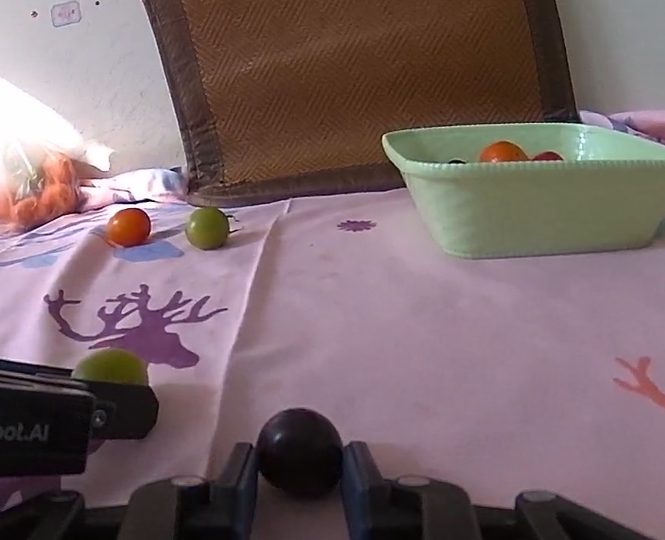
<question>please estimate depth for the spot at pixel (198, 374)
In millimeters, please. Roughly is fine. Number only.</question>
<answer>223</answer>
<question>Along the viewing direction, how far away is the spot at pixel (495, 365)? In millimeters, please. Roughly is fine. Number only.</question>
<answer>210</answer>
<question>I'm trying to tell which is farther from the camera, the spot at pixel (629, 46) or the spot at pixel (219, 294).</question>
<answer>spot at pixel (629, 46)</answer>
